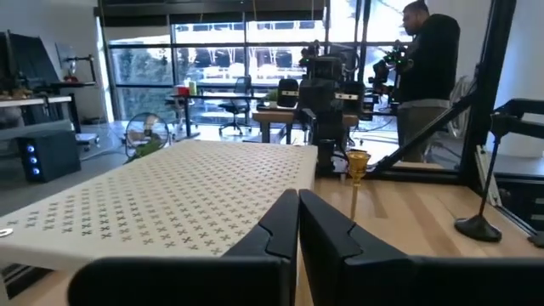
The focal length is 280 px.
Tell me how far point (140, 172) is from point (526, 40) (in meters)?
4.04

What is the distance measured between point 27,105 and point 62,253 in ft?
13.28

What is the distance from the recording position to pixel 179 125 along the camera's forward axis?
16.353ft

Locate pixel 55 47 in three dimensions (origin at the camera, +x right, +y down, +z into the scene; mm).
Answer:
(-3485, -1749, 4345)

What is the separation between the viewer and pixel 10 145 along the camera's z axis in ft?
10.75

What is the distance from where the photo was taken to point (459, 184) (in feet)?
2.39

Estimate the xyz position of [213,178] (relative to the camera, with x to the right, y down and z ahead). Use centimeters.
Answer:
(-6.8, 2.4, 31.2)

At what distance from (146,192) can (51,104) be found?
4316 millimetres

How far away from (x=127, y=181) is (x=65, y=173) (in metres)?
3.89

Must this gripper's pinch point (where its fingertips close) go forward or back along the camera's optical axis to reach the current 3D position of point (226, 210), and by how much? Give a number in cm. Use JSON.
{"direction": "forward", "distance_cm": 12.6}

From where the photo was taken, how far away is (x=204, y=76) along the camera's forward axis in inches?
183.92

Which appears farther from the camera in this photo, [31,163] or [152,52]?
[152,52]

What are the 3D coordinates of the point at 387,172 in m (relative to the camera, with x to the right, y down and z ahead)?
(0.316, 0.046, 0.766)

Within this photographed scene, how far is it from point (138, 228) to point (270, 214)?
6.48 inches

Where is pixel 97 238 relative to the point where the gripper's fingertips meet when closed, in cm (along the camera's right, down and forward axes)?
(-13.4, 3.8, 8.2)

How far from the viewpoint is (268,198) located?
0.844 feet

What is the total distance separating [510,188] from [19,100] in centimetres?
412.2

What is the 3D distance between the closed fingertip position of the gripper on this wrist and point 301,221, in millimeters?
20

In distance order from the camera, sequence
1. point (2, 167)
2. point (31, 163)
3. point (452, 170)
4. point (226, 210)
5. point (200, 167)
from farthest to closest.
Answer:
point (2, 167) > point (31, 163) > point (452, 170) > point (200, 167) > point (226, 210)

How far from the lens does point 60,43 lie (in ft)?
14.44

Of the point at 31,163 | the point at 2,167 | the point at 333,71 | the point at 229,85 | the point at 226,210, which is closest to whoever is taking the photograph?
the point at 226,210

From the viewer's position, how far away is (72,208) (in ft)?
0.77

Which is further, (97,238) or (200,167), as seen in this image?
(200,167)

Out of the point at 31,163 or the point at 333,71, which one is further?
the point at 31,163

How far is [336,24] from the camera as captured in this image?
3.31 meters

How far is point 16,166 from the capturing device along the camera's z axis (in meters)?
3.47

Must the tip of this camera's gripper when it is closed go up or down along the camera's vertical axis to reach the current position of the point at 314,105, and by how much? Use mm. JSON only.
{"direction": "up", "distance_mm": 122}
